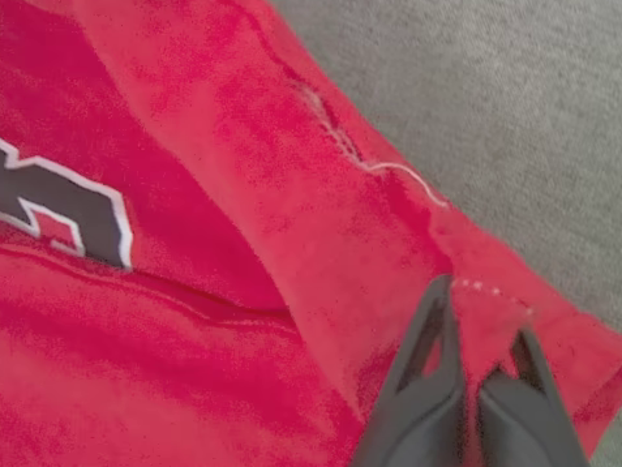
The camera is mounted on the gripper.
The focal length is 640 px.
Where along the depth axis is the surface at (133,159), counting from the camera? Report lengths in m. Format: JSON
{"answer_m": 0.21}
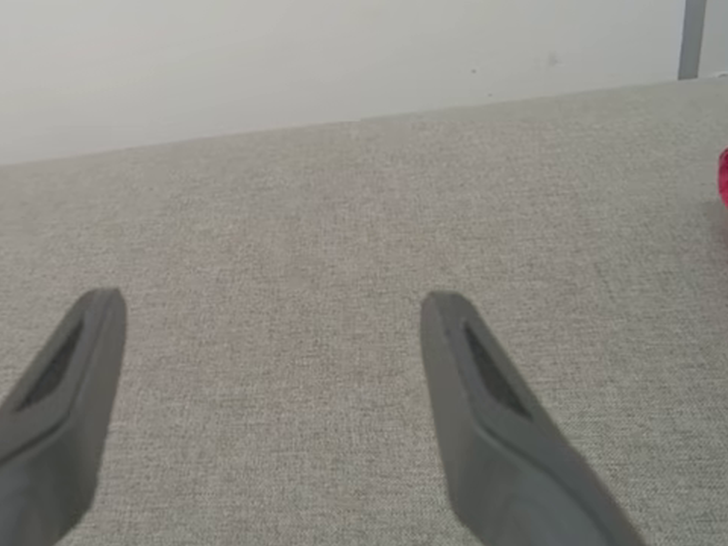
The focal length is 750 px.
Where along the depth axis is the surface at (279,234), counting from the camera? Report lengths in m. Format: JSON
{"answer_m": 0.36}
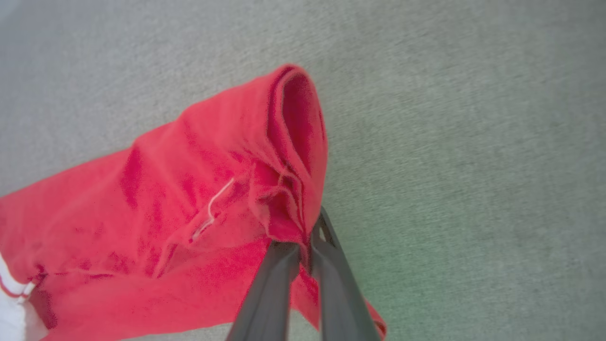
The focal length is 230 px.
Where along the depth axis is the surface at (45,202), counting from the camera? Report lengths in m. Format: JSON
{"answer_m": 0.18}
